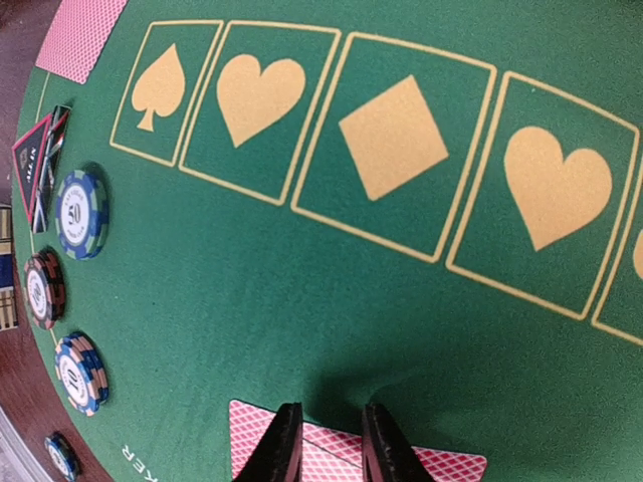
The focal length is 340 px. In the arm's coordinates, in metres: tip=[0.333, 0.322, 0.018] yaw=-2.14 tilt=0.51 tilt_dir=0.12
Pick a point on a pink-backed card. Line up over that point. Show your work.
Pink-backed card: at (332, 451)
Spot straight below the gripper: (336, 415)
Gap right in the picture ≈ -0.002 m
Gap up in the picture ≈ -0.015 m
Picture right, in the arm's axes = (cos(yaw), sin(yaw)) = (cos(-2.14), sin(-2.14)) = (-0.539, -0.842)
Picture up, in the arm's axes = (-sin(yaw), cos(yaw)) = (0.842, -0.539)
Move = gap right × picture right + gap up × picture up = -0.002 × (-0.539, -0.842) + (-0.015) × (0.842, -0.539) = (-0.012, 0.010) m
Target = tip + move = (0.333, 0.322) + (-0.012, 0.010) = (0.321, 0.332) m
Length of the move = √((-0.012)² + 0.010²) = 0.016 m
Already lined up (within 0.02 m)? 0.016 < 0.02, so yes
